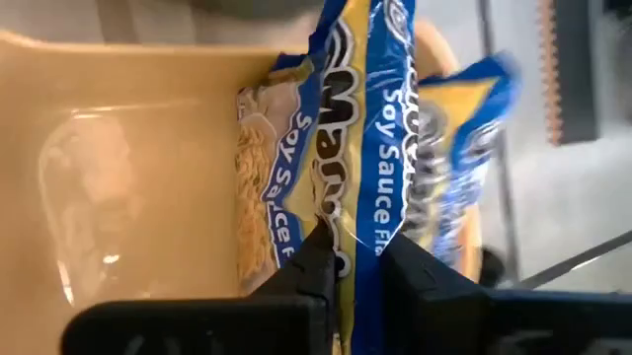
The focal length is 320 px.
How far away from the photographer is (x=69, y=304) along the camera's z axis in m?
0.153

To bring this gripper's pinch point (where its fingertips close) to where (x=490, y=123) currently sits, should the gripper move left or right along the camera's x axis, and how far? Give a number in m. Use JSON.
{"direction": "right", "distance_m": 0.053}

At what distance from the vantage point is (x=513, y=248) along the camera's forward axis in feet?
5.334

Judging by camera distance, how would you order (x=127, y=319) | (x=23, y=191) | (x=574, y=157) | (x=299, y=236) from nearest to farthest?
(x=127, y=319) < (x=299, y=236) < (x=23, y=191) < (x=574, y=157)

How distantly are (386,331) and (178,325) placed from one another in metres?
0.056

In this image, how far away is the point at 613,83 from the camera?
2.024 metres

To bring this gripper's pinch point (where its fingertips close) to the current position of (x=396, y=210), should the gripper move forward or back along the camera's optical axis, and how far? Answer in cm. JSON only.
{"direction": "back", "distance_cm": 2.9}

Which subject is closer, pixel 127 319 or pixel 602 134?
pixel 127 319

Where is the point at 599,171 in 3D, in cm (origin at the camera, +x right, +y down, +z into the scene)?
(172.6, -4.1, 197.4)

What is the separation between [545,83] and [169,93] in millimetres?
2076

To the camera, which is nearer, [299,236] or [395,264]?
[395,264]

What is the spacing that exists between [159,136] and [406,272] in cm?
15.3

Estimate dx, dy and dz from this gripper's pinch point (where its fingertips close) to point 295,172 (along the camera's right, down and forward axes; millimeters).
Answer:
(-20, -21, 7)

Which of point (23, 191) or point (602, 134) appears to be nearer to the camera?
point (23, 191)

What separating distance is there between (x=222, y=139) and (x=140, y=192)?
0.051 metres

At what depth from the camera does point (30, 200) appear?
0.482 feet

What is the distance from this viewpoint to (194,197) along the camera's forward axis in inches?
6.98

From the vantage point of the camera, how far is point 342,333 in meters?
0.080

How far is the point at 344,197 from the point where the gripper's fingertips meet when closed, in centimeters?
3.2

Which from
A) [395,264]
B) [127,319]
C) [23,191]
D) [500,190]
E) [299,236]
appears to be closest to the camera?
[127,319]

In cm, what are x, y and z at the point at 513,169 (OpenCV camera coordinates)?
(96.4, -4.3, 161.3)

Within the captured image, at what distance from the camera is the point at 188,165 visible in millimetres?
176

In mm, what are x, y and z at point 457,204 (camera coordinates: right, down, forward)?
(53, 11, 126)

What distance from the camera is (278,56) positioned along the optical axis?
141 millimetres

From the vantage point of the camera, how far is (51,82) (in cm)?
14.0

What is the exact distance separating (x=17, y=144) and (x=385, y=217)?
0.560 ft

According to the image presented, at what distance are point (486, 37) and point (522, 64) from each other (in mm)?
293
